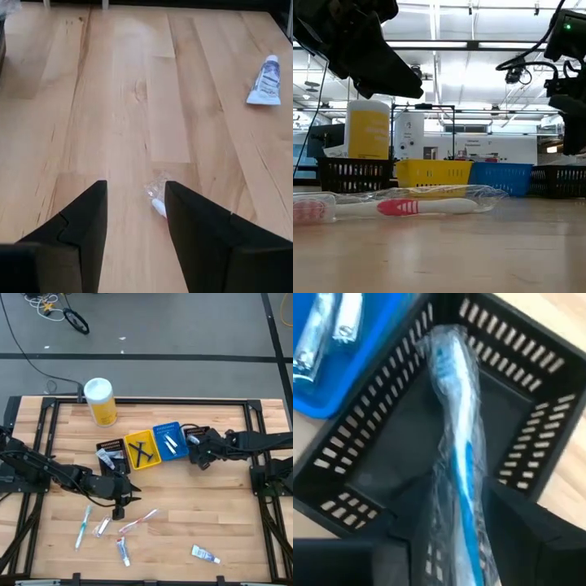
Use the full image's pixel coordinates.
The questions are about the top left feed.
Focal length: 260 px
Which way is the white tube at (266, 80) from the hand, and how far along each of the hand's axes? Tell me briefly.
It needs 186 mm to the right, 24 mm up and 252 mm forward.

